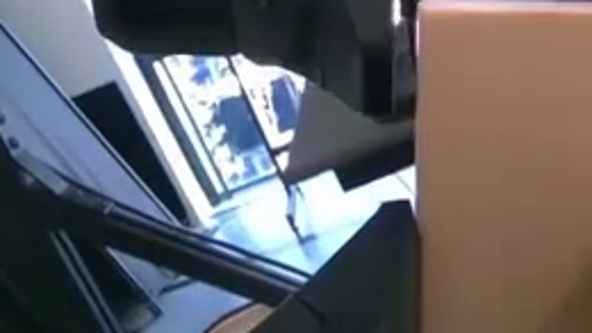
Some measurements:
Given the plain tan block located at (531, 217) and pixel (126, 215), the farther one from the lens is pixel (126, 215).
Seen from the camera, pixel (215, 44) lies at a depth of eighteen centimetres.
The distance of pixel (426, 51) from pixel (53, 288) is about fifty-five centimetres.
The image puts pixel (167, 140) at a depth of three hundred fifty-nine centimetres.
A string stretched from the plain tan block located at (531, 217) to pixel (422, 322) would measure two centimetres.
